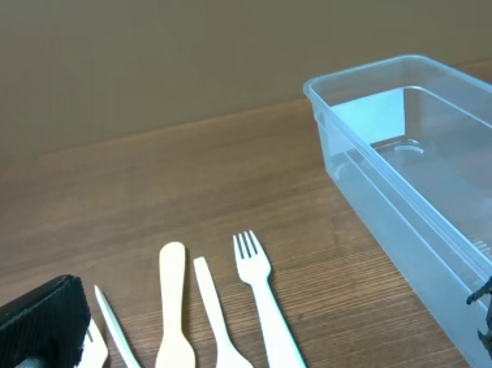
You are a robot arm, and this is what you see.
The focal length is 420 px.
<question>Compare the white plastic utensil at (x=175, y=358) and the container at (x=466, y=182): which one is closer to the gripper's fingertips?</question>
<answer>white plastic utensil</answer>
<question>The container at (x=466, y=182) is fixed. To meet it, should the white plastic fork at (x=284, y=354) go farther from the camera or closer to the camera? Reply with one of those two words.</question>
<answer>farther</answer>
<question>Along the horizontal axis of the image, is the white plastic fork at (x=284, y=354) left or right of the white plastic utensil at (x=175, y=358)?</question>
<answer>right</answer>
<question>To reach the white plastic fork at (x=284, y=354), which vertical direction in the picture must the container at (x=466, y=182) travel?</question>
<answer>down</answer>
